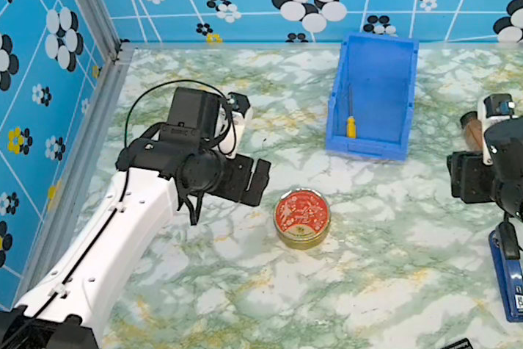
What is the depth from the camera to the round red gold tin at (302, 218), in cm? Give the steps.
True size ≈ 10.2 cm
Opposite edges: (280, 239), (323, 197)
Size in the image = √((323 − 280)² + (239 − 197)²) = 60 px
Focal length ≈ 540 px
Depth = focal length × true size / size in the image = 540 × 10.2 / 60 = 91.8 cm
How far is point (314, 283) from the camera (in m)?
0.89
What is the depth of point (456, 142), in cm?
105.9
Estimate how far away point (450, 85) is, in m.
1.16
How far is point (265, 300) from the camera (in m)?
0.87
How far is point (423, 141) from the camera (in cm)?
106.9
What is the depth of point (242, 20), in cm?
121.7
